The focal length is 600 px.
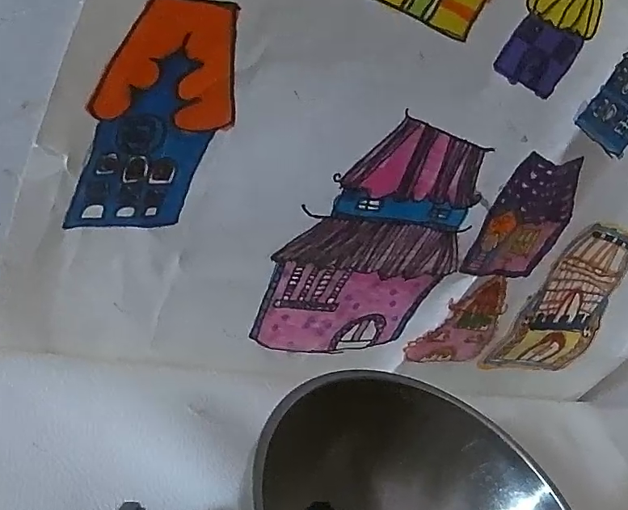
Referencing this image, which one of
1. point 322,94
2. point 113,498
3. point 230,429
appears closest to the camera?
point 113,498

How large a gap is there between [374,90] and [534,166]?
85mm

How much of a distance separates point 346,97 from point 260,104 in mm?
28

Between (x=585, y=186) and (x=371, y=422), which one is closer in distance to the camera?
(x=371, y=422)

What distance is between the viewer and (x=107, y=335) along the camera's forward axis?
8.14 inches

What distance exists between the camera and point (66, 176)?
0.555 ft

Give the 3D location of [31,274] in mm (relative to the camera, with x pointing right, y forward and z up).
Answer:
(-91, 182, -4)

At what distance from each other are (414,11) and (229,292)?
11.8 cm

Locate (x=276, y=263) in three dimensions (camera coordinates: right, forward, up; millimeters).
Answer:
(-13, 221, -3)

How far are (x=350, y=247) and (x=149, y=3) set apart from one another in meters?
0.117

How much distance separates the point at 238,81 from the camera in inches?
6.84

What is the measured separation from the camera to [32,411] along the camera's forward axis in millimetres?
173

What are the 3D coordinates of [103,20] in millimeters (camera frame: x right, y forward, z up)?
(-53, 147, 65)

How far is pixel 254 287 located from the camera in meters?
0.224

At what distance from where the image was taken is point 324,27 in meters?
0.173

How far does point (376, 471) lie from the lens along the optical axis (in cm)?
19.3

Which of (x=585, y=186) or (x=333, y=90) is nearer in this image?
(x=333, y=90)

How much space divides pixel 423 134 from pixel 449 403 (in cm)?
9.4

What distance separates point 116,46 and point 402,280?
5.83 inches

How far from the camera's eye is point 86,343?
0.204m

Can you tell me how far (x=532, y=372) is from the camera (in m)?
0.332

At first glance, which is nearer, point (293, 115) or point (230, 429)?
point (293, 115)

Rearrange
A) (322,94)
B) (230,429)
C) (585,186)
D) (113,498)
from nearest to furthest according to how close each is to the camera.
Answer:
1. (113,498)
2. (322,94)
3. (230,429)
4. (585,186)
